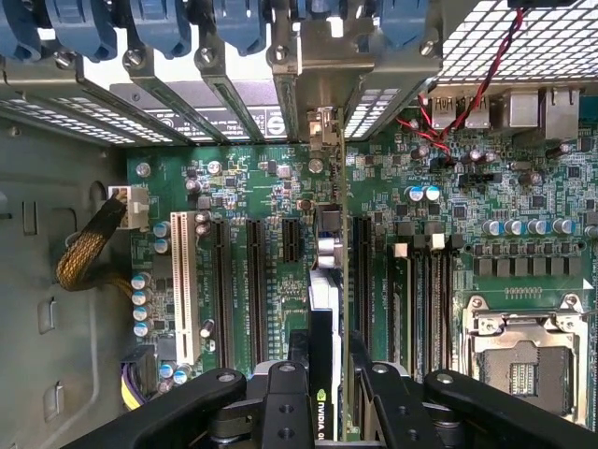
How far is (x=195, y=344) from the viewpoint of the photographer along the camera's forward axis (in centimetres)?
20.8

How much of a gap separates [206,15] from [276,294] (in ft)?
0.50

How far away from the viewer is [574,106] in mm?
181

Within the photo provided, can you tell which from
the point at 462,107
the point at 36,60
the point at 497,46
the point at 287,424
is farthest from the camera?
the point at 462,107

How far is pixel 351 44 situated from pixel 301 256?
132 millimetres

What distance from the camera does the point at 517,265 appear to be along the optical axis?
0.680 feet

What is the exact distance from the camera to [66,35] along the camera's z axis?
0.09 m

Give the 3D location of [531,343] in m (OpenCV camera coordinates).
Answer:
(0.136, 0.067, 0.214)

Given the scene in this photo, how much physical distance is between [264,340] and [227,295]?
0.113 ft

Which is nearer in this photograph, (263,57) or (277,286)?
(263,57)

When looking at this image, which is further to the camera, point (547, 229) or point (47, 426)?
point (547, 229)

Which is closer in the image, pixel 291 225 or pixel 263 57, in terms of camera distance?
pixel 263 57

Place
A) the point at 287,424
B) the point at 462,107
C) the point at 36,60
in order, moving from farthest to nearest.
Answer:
the point at 462,107 > the point at 36,60 > the point at 287,424

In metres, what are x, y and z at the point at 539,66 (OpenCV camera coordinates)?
(0.102, -0.069, 0.156)

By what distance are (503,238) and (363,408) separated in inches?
5.97

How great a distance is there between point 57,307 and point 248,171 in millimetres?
114

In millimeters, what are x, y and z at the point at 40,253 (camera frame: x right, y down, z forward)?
(-109, 11, 154)

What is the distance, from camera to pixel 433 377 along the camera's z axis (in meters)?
0.11

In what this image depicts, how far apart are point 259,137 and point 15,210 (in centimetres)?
11.2

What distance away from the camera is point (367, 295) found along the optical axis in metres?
0.21

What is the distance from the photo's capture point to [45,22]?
0.319 ft

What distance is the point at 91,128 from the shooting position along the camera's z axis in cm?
16.0

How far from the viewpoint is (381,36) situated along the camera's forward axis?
0.325 feet
